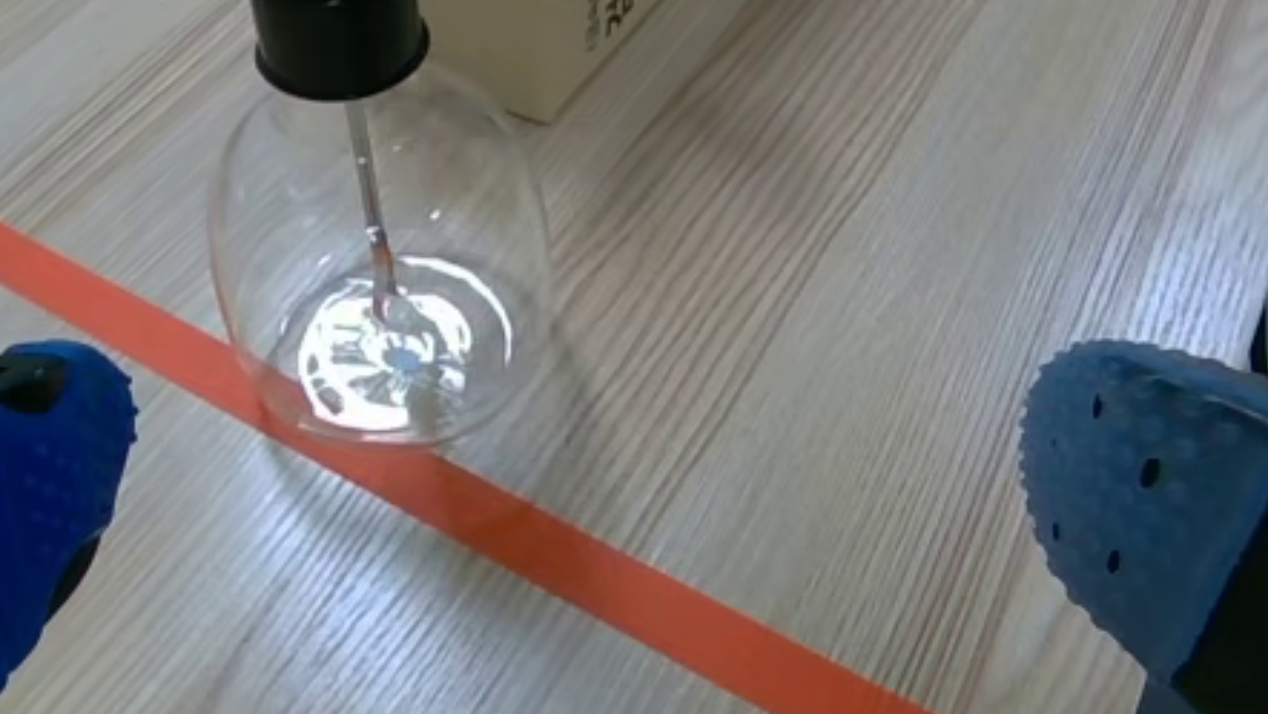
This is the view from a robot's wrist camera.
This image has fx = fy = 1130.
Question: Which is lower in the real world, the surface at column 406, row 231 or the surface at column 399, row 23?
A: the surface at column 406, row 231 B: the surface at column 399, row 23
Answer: A

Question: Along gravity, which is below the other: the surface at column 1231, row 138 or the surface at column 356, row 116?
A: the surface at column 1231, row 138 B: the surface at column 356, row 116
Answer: A

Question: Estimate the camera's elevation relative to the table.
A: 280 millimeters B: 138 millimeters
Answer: A

